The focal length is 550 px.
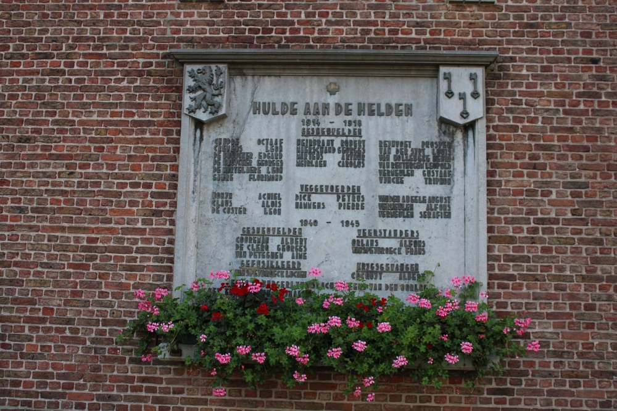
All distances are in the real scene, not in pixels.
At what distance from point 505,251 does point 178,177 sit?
298cm

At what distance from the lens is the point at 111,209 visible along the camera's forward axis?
4.95 meters

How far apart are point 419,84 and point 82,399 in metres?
4.09

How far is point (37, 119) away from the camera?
16.7 ft

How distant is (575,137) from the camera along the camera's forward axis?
4.90 meters

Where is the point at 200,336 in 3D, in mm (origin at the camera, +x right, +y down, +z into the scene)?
(-851, 1039, 4309)

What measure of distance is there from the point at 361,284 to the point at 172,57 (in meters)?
2.74

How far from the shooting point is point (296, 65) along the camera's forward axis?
4.98 meters

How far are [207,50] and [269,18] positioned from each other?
706 millimetres

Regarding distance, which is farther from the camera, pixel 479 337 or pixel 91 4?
pixel 91 4

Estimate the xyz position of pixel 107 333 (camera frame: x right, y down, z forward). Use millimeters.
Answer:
(-1771, 1131, 4805)

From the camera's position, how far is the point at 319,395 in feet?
15.2

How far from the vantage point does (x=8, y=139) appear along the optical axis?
5.08m

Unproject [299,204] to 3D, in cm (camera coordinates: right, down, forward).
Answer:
(-8, -1, 486)

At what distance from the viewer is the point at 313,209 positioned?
485 centimetres

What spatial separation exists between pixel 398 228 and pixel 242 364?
1.76 m

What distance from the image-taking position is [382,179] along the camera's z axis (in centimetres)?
487

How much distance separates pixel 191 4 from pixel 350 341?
135 inches

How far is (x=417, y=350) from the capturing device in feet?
14.2
